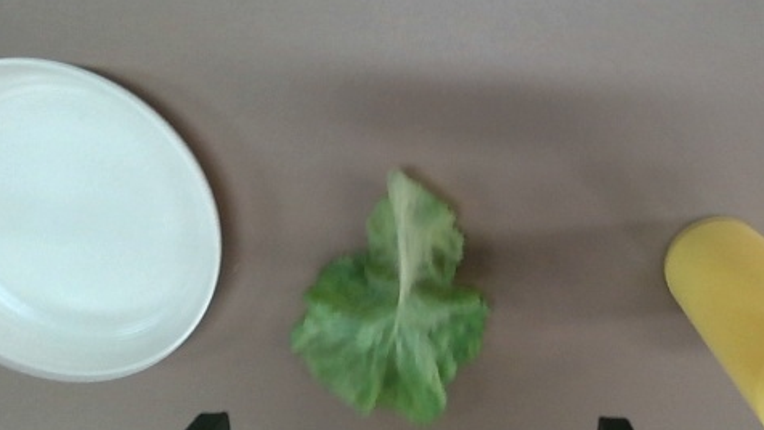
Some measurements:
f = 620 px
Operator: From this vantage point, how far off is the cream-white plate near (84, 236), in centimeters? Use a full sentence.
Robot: Along the camera's viewing axis, the cream-white plate near (84, 236) is 38.6 centimetres out.
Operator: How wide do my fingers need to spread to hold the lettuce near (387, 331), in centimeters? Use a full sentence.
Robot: The real width of the lettuce near (387, 331) is roughly 10.9 centimetres.
